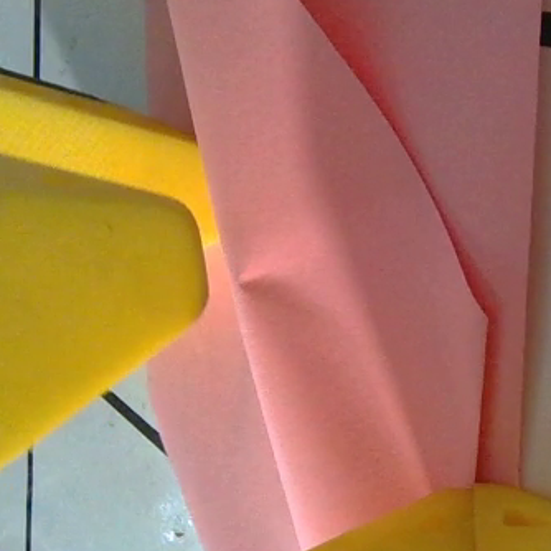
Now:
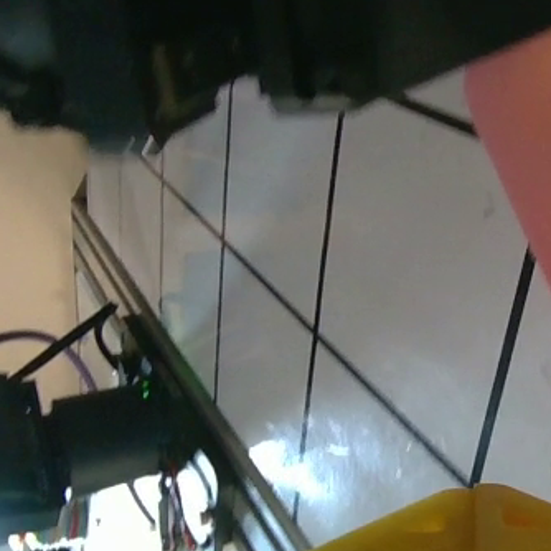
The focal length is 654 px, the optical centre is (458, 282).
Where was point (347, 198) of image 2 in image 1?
[46, 461]
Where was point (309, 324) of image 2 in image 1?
out of view
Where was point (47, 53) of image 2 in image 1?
out of view
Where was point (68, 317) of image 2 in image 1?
out of view
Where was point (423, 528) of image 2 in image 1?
on the gripper
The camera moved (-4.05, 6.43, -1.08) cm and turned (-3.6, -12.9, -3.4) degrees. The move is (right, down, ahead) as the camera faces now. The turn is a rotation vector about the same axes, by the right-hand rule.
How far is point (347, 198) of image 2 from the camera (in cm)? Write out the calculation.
Match in image 1: (46, 461)
Lens distortion: small
Without the rotation = (46, 461) rotated by (3.6, 12.9, 3.4) degrees = (225, 384)
Shift in y = 384 - 198 = 186 px
Pixels from centre = 384 - 282 = 102 px
Depth = (focal length · move down - pixels from centre · move ahead) / shift = (654 · 6.43 - 102 · (-1.08)) / 186 = (4205.22 - (-110.16)) / 186 = 4315.38 / 186 = 23.2 cm
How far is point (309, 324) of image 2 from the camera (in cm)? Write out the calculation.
Match in image 1: out of view, so can't triangulate
Depth by eye ≈ 26.4 cm
